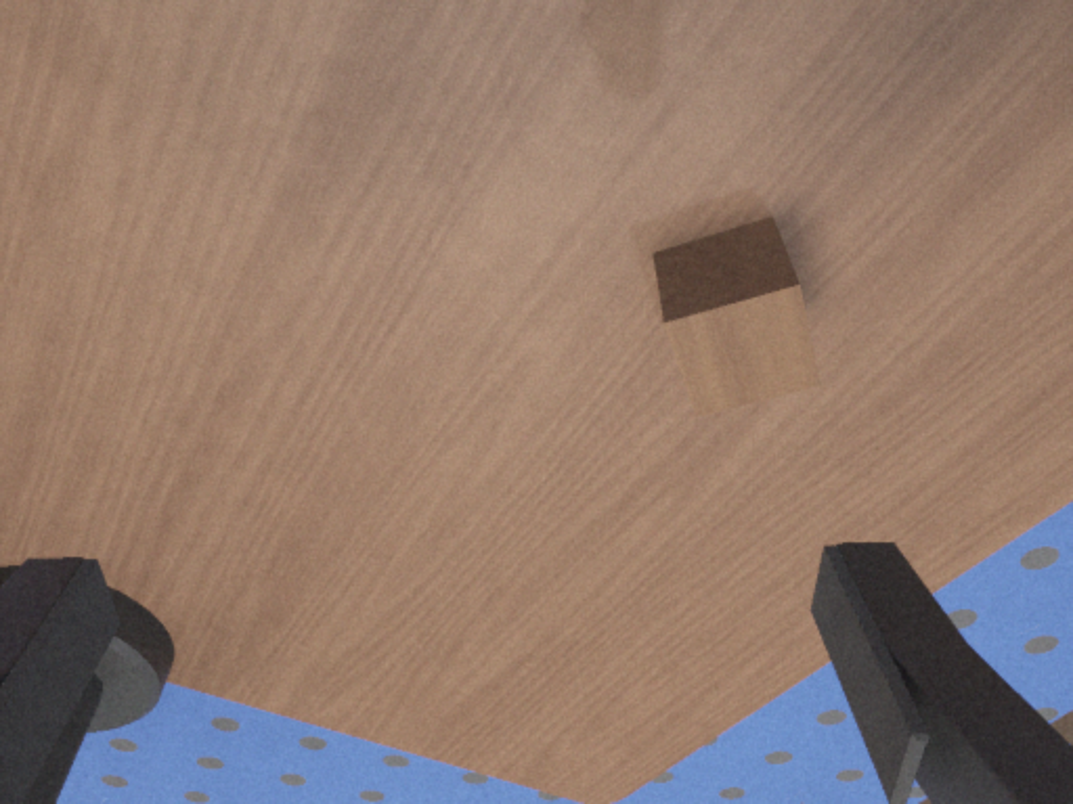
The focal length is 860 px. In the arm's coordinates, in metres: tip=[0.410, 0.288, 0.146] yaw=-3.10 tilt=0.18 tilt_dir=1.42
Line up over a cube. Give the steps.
Cube: pixel (736, 317)
Spot straight below the gripper: (502, 197)
Gap right in the image: about 0.056 m
Gap up in the image: about -0.014 m
Image right, in the arm's axes = (cos(yaw), sin(yaw)) = (cos(-3.10), sin(-3.10)) = (-0.999, -0.042)
Image up, in the arm's axes = (-sin(yaw), cos(yaw)) = (0.042, -0.999)
Move = gap right * image right + gap up * image up = 0.056 * (-0.999, -0.042) + (-0.014) * (0.042, -0.999) = (-0.057, 0.012) m
New position = tip + move = (0.410, 0.288) + (-0.057, 0.012) = (0.353, 0.300) m
Length of the move = sqrt((-0.057)^2 + 0.012^2) = 0.058 m
Lined up before the move (within 0.02 m)? 0.058 >= 0.02, so no
